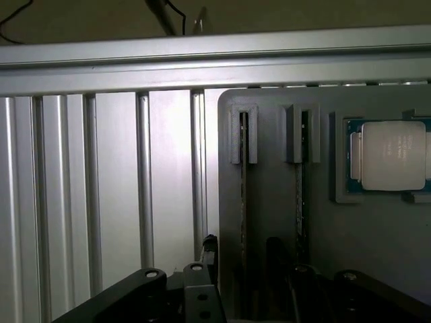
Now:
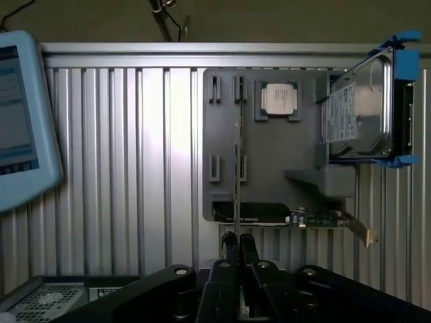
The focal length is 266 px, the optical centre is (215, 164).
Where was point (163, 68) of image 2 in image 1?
[138, 91]
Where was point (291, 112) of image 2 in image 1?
[420, 185]
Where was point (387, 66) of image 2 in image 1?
out of view
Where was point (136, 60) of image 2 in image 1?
[84, 79]
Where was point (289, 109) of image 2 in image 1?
[417, 179]
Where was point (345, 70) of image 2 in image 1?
out of view
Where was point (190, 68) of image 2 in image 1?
[191, 89]
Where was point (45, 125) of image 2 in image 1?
out of view
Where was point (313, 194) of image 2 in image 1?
out of view
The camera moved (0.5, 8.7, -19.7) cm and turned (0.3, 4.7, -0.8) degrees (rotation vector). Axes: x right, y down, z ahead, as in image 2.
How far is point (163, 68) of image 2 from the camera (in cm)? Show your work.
Match in image 1: (138, 91)
Lens distortion: small
Corrected for the turn = (138, 91) rotated by (-0.3, -4.7, 0.8) degrees = (115, 89)
Parallax in x = 115 − 163 = -48 px
Pixels from centre = 115 − 215 = -100 px
Depth = (focal length × move right − pixels from centre × move ahead) ÷ parallax = (266 × 0.5 − (-100) × (-19.7)) ÷ (-48) = (133 − 1970) ÷ (-48) = -1837 ÷ (-48) = 38.3 cm
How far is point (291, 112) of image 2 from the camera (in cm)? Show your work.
Match in image 1: (420, 185)
Lens distortion: small
Corrected for the turn = (420, 185) rotated by (-0.3, -4.7, 0.8) degrees = (387, 188)
Parallax in x = 387 − 291 = 96 px
Pixels from centre = 387 − 215 = 172 px
Depth = (focal length × move right − pixels from centre × move ahead) ÷ parallax = (266 × 0.5 − 172 × (-19.7)) ÷ 96 = (133 − (-3388.4)) ÷ 96 = 3521.4 ÷ 96 = 36.7 cm
